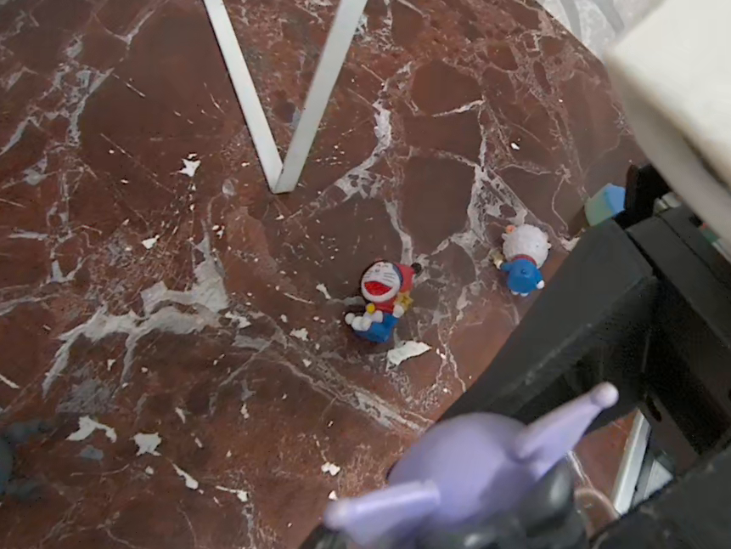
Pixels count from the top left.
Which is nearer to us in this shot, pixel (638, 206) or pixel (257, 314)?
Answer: Pixel (638, 206)
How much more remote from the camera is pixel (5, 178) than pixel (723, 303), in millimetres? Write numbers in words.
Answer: Two hundred twelve millimetres
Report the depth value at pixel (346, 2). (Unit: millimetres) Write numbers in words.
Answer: Two hundred forty-four millimetres
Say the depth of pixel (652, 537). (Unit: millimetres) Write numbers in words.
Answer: Eighty-three millimetres
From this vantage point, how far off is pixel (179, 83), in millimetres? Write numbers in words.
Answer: Three hundred seventy-seven millimetres
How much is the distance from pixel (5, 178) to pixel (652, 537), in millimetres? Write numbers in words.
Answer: Three hundred thirty millimetres
